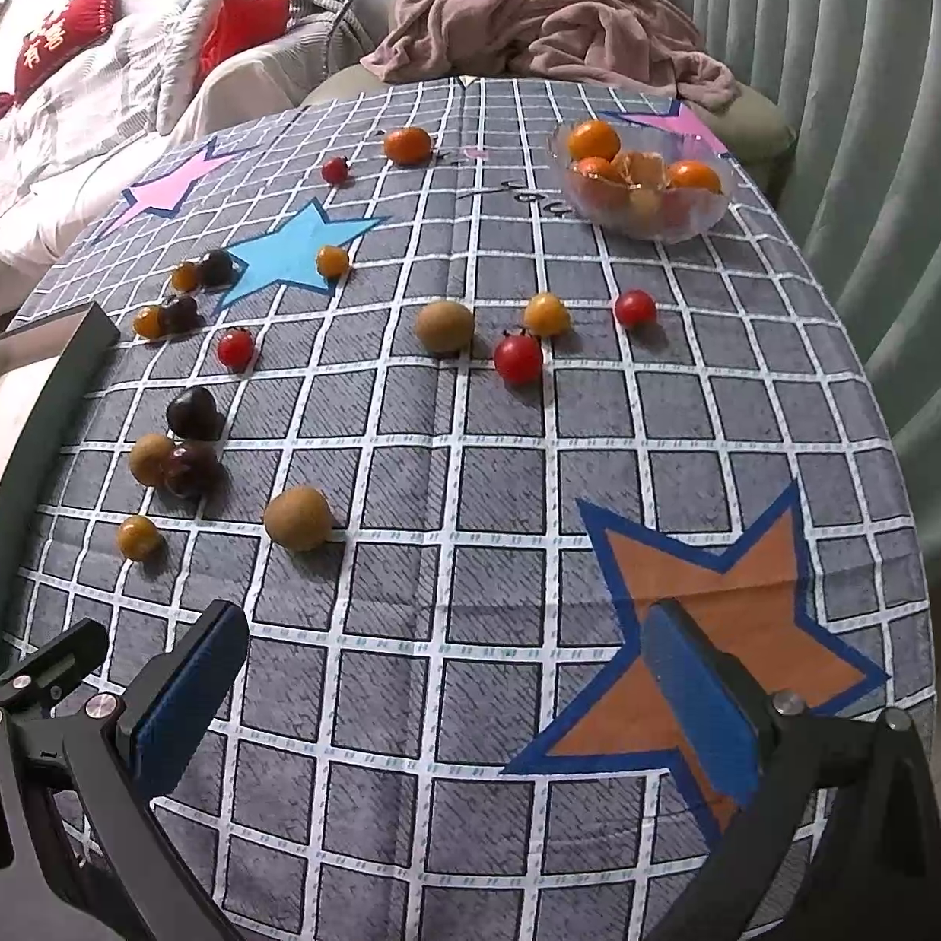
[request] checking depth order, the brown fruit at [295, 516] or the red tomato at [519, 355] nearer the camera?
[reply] The brown fruit.
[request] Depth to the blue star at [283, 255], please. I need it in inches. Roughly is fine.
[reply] 11 in.
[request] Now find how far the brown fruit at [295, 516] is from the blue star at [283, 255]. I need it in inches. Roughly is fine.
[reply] 8 in.
